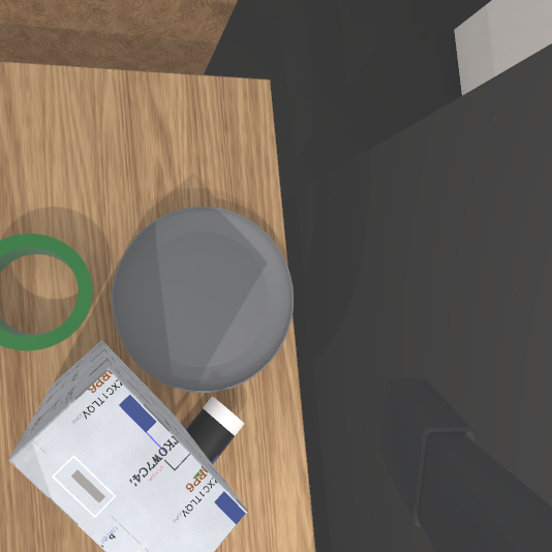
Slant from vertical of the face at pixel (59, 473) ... 90°
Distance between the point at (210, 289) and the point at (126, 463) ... 269 millimetres
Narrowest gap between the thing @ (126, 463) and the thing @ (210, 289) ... 8 millimetres
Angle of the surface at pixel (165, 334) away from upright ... 90°
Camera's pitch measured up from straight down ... 22°
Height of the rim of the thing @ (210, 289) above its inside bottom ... 15 millimetres
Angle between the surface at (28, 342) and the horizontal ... 0°
